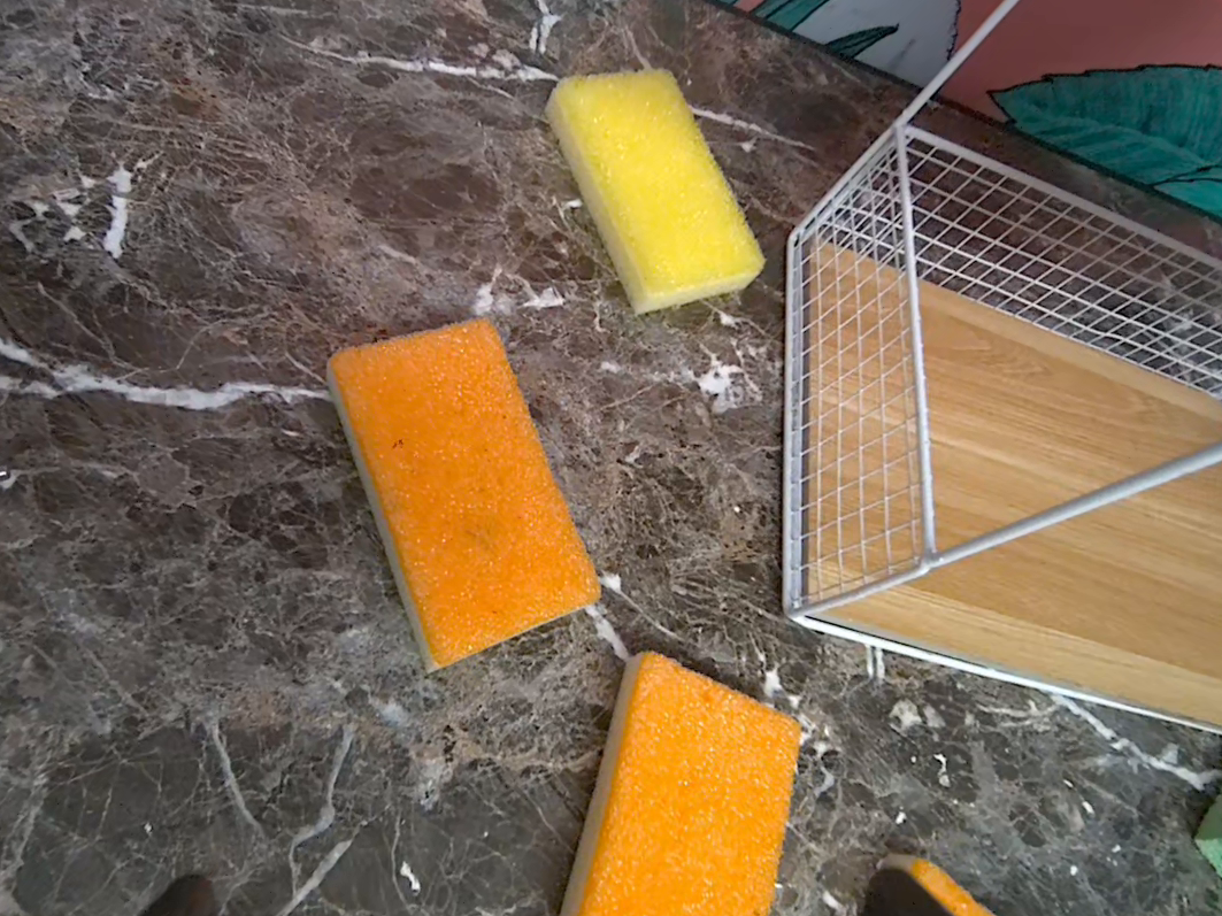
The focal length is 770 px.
Q1. Could you tell me how long the orange sponge at (491, 563) is in the real world in centimeters?
A1. 11.5

Q2. Please work out how wide the orange sponge at (491, 563) is. (Unit: centimeters)
A2. 6.8

Q3. Give me the range from the camera to the orange sponge at (491, 563). (Unit: centimeters)
A3. 28.2

